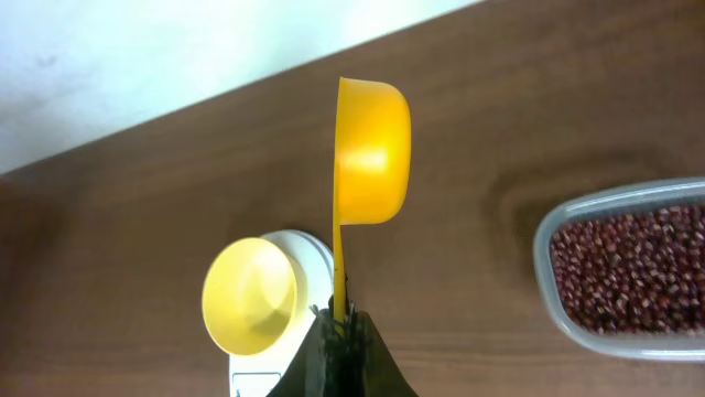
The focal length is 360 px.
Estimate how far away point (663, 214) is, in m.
0.28
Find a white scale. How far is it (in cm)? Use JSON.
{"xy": [258, 369], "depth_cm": 41.0}
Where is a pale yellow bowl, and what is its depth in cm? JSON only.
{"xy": [248, 302], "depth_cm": 41.7}
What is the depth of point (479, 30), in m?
0.44
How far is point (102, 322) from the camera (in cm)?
56.6
